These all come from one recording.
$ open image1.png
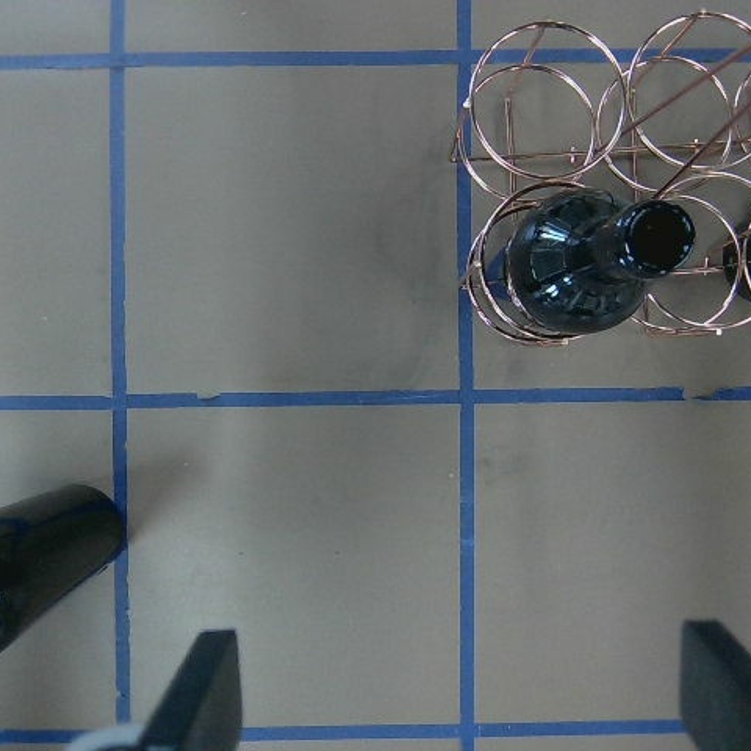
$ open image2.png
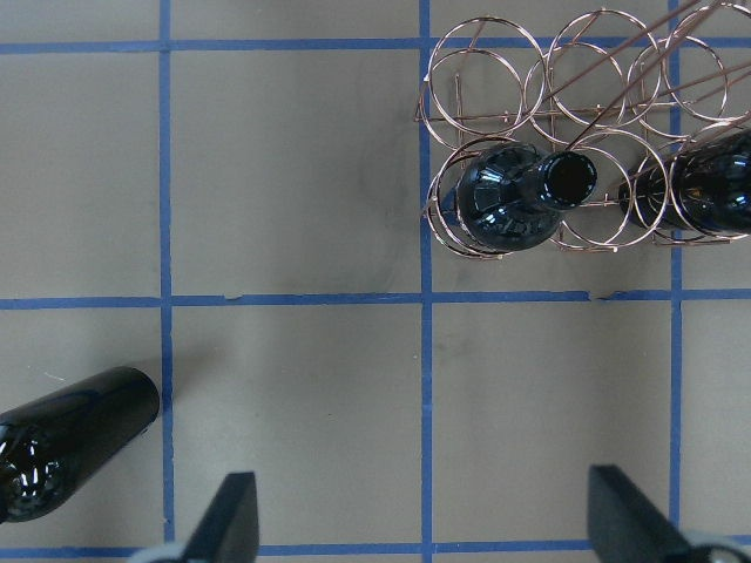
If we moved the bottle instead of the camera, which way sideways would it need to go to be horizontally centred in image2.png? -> Right
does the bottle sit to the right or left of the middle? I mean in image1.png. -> Right
